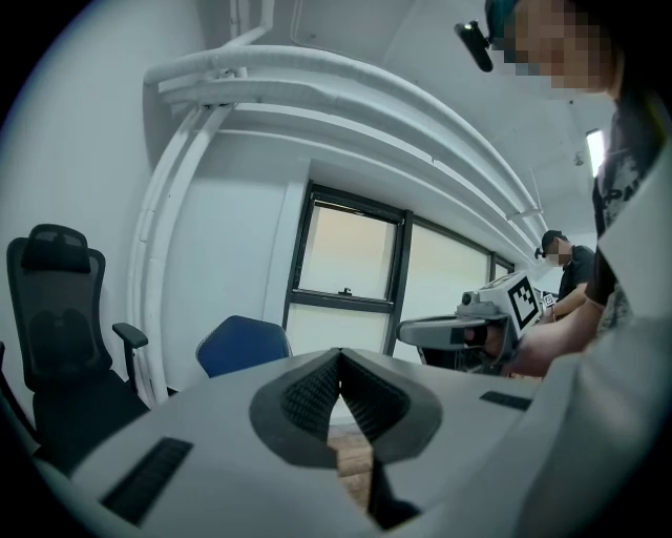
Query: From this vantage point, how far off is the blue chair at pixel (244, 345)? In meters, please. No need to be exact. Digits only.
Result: 0.61
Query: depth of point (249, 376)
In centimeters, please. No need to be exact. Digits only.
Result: 6
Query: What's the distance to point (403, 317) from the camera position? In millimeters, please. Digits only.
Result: 1387
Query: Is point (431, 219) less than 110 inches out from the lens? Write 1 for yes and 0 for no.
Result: 1
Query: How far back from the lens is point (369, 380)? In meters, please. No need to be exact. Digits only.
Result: 0.07
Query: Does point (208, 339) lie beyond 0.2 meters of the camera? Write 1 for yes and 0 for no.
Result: 1
